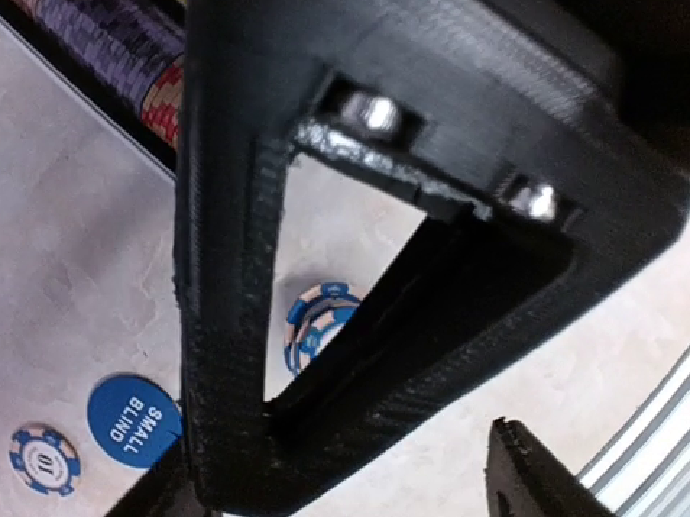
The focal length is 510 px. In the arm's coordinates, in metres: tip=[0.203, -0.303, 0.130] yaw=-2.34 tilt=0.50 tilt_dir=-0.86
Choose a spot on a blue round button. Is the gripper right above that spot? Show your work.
Blue round button: pixel (135, 420)
Spot straight below the gripper: (337, 325)
Error right in the image ≈ -0.096 m
Error up in the image ≈ -0.047 m
Image right, in the arm's axes = (cos(yaw), sin(yaw)) = (cos(-2.34), sin(-2.34)) = (-0.696, -0.718)
Image up, in the arm's axes = (-sin(yaw), cos(yaw)) = (0.718, -0.696)
Move = error right * image right + error up * image up = -0.096 * (-0.696, -0.718) + (-0.047) * (0.718, -0.696) = (0.033, 0.102) m
Target = tip + move = (0.203, -0.303) + (0.033, 0.102) = (0.236, -0.201) m
Distance to move = sqrt(0.033^2 + 0.102^2) = 0.107 m
Lined up (within 0.02 m)? 0.107 >= 0.02, so no
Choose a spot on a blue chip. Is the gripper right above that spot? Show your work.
Blue chip: pixel (45, 459)
Spot straight below the gripper: (337, 325)
Error right in the image ≈ -0.151 m
Error up in the image ≈ -0.075 m
Image right, in the arm's axes = (cos(yaw), sin(yaw)) = (cos(-2.34), sin(-2.34)) = (-0.696, -0.718)
Image up, in the arm's axes = (-sin(yaw), cos(yaw)) = (0.718, -0.696)
Move = error right * image right + error up * image up = -0.151 * (-0.696, -0.718) + (-0.075) * (0.718, -0.696) = (0.051, 0.161) m
Target = tip + move = (0.203, -0.303) + (0.051, 0.161) = (0.254, -0.142) m
Distance to move = sqrt(0.051^2 + 0.161^2) = 0.169 m
Lined up (within 0.02 m)? 0.169 >= 0.02, so no
